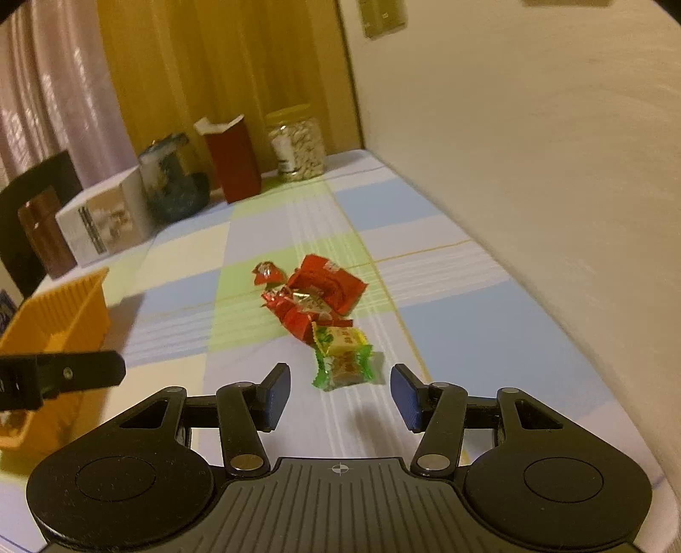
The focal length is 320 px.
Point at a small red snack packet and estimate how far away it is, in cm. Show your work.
Location: (320, 277)
Edge pixels: (299, 268), (357, 300)
Apparent size = √((357 − 299)² + (300 − 268)²) = 66 px
Real size ≈ 6.2 cm
Depth = focal length × real size ÷ apparent size = 320 × 6.2 ÷ 66 = 30.1 cm
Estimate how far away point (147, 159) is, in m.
0.48
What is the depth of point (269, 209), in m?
0.50
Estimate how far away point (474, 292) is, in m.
0.27
